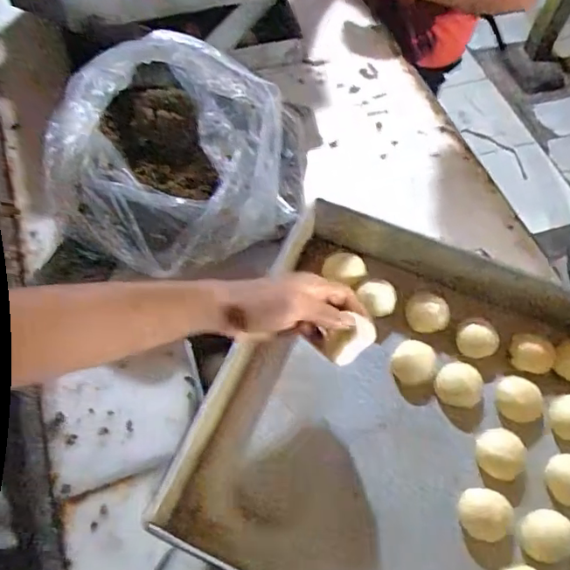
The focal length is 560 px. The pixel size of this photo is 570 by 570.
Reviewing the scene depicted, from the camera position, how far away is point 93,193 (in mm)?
722

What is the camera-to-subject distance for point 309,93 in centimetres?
103.6

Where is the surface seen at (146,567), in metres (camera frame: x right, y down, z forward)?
(-0.151, 0.308, 0.612)

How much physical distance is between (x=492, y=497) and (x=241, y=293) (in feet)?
1.079

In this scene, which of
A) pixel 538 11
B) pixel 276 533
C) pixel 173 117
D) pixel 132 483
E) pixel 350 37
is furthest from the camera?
pixel 538 11

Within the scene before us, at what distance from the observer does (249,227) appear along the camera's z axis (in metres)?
0.749

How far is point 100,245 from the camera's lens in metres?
0.754

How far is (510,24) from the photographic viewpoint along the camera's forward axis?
2342 millimetres

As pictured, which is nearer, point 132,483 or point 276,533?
point 276,533

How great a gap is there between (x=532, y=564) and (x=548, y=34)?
101.36 inches

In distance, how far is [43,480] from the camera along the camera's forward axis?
2.189ft

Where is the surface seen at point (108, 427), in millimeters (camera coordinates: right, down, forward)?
(-214, 172, 683)

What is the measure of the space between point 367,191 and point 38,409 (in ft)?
1.814

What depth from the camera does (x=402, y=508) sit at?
584 mm

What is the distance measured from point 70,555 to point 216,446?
0.208m

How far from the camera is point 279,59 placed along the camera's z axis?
997 mm

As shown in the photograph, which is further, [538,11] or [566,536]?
[538,11]

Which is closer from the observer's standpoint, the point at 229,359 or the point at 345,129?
the point at 229,359

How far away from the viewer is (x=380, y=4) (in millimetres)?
1091

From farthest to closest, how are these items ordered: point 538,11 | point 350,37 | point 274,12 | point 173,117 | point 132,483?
point 538,11 → point 350,37 → point 274,12 → point 173,117 → point 132,483

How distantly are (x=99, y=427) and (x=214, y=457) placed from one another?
0.180 metres

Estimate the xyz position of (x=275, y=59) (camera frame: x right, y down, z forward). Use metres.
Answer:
(-0.016, -0.401, 0.999)

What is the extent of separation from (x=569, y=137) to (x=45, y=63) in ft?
6.408
